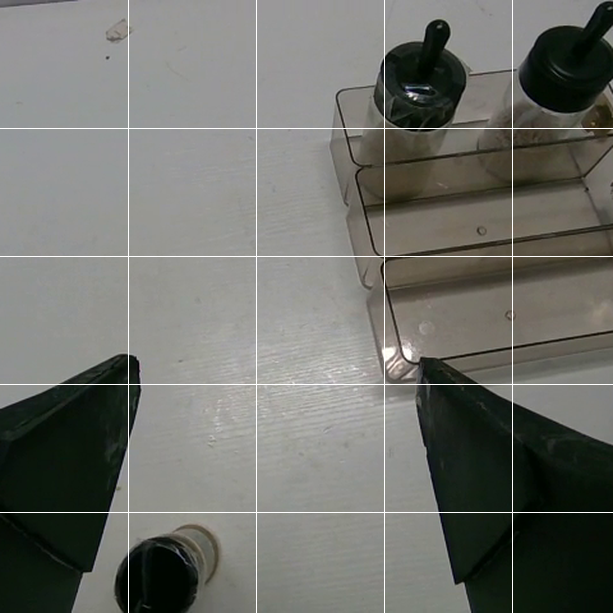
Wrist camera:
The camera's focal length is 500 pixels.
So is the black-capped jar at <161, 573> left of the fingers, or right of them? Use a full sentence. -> To center on the black-capped jar at <161, 573>, the arm must translate left.
